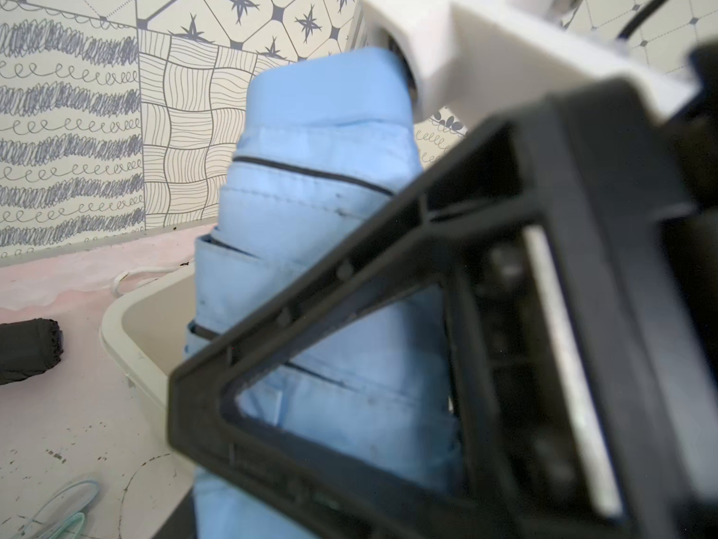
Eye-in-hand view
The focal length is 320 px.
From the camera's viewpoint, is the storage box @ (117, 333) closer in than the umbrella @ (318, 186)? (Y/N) N
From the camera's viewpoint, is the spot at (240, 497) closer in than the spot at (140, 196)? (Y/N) Y
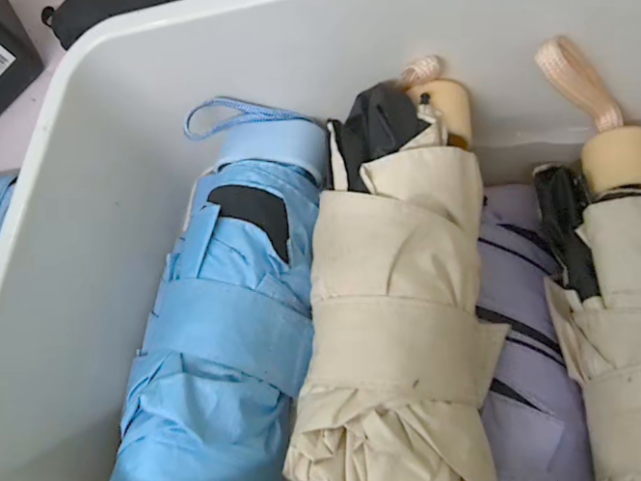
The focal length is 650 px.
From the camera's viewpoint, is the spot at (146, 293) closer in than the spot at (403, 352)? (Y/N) N
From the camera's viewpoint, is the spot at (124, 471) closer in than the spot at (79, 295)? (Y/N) Y
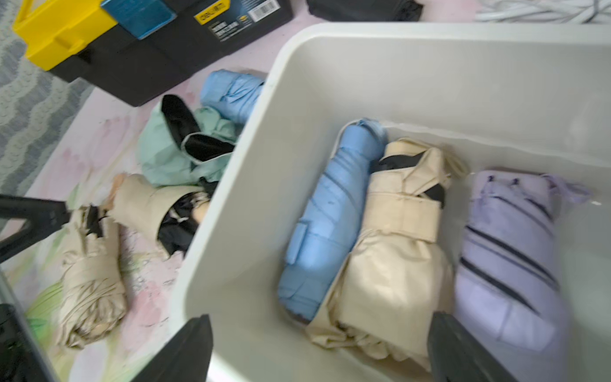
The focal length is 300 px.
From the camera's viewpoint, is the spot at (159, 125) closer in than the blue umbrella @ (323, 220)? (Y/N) N
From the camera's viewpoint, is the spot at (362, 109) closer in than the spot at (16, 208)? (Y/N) N
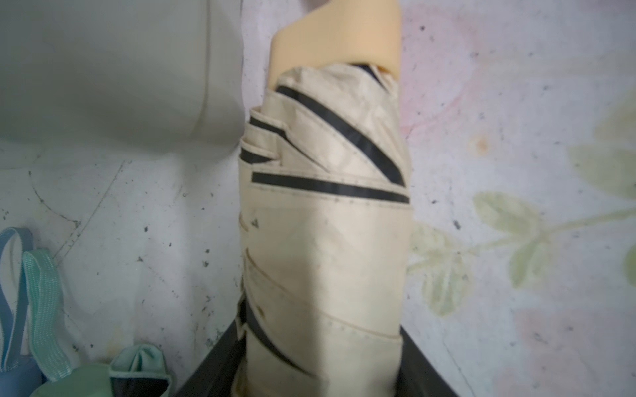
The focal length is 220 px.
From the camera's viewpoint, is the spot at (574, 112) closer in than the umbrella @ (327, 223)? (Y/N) N
